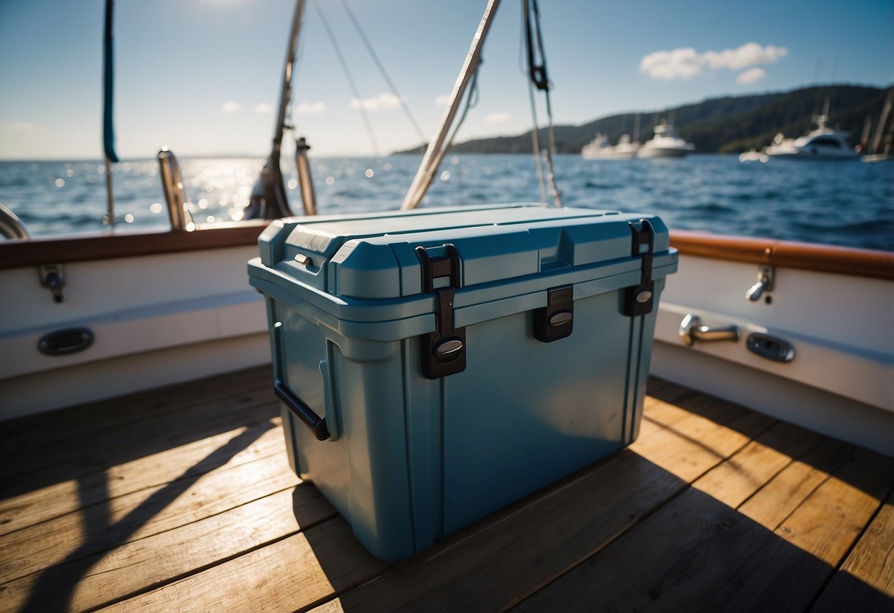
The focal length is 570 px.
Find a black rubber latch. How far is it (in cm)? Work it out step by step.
Pixel: (444, 333)
Edge pixels: (444, 246), (444, 376)
Apparent size = 376 − 246 = 130 px
Actual size ≈ 16.5 cm
Distance = focal length × actual size ÷ apparent size = 570 × 16.5 ÷ 130 = 72.3 cm
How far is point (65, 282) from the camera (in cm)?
134.1
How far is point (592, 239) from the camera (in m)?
0.86
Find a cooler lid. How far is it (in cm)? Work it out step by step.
Pixel: (469, 233)
Edge pixels: (262, 258), (666, 233)
Apparent size = √((666 − 262)² + (258 − 233)²) = 405 px
Actual size ≈ 56.9 cm
Distance = focal length × actual size ÷ apparent size = 570 × 56.9 ÷ 405 = 80.1 cm
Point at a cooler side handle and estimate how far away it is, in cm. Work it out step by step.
Pixel: (292, 398)
Edge pixels: (271, 314), (320, 440)
Apparent size = √((320 − 271)² + (440 − 314)²) = 135 px
Actual size ≈ 20.6 cm
Distance = focal length × actual size ÷ apparent size = 570 × 20.6 ÷ 135 = 87.0 cm
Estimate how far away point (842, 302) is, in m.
1.16
